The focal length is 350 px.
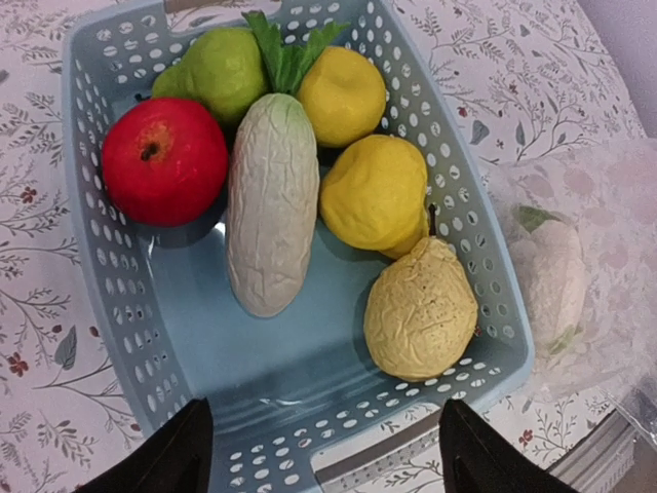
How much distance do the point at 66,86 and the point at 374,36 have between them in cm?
20.0

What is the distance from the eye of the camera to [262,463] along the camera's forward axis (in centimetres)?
17.0

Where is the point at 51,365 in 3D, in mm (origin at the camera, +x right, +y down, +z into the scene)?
(-193, 87, 184)

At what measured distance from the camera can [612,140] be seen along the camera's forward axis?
0.374m

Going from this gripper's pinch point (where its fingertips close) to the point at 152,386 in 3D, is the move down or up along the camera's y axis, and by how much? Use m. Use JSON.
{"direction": "down", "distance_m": 0.021}

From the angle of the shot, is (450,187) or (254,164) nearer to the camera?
(254,164)

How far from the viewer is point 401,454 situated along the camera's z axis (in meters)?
0.150

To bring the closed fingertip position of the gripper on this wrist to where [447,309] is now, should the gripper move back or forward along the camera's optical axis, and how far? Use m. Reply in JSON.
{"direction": "forward", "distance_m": 0.085}

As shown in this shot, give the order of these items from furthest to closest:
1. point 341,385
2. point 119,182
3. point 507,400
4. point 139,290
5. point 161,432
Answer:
point 507,400 → point 341,385 → point 139,290 → point 119,182 → point 161,432

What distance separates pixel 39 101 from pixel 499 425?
1.595ft

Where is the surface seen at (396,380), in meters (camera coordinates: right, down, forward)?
(0.049, 0.096, 0.226)

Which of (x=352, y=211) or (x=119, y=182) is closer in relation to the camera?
(x=119, y=182)

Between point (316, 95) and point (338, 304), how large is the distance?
13.9cm

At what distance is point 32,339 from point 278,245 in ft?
0.645

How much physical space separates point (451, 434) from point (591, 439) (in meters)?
0.385

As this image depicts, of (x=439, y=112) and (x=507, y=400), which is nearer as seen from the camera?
(x=439, y=112)

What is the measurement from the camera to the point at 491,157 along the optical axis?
0.299 metres

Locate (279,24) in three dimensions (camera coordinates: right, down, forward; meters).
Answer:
(-0.032, -0.155, 0.215)

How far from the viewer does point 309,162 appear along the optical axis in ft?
0.632

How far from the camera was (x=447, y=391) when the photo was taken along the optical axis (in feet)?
0.605

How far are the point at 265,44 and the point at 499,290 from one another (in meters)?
0.203

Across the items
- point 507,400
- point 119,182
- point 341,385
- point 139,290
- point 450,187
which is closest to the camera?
point 119,182

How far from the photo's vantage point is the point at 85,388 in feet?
0.618

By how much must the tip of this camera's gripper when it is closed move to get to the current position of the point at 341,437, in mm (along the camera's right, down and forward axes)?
(9, 58, 84)

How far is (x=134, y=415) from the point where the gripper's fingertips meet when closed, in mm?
94

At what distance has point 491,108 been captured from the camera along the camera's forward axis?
12.26 inches

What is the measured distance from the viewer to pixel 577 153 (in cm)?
34.0
